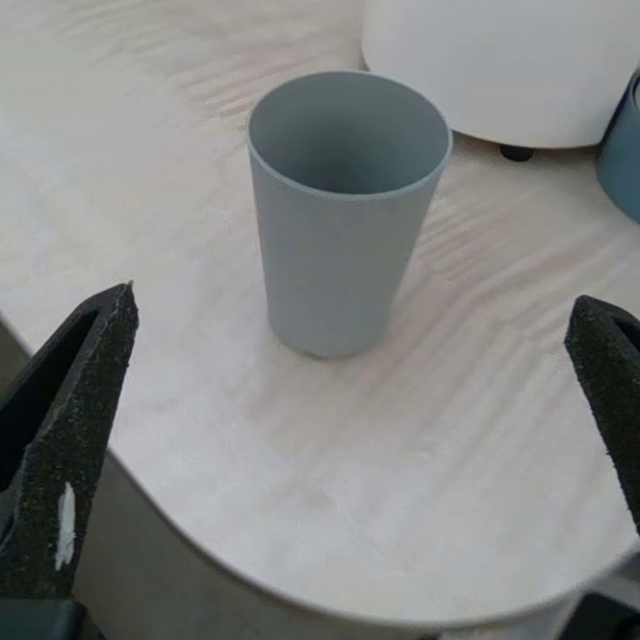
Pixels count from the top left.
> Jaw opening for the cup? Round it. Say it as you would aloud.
Seven centimetres.
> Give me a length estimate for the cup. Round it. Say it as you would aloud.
Thirteen centimetres.
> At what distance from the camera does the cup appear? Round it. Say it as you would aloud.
Twenty-eight centimetres.
